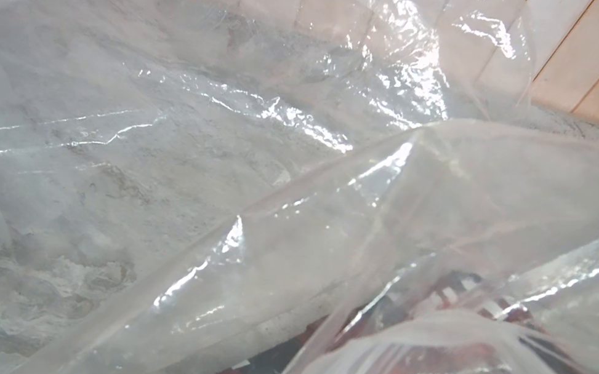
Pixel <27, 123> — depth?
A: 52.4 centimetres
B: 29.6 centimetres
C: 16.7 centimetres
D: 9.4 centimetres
B
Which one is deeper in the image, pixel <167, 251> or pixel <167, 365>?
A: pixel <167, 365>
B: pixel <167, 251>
B
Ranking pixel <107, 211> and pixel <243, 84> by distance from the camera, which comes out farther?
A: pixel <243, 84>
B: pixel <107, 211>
A
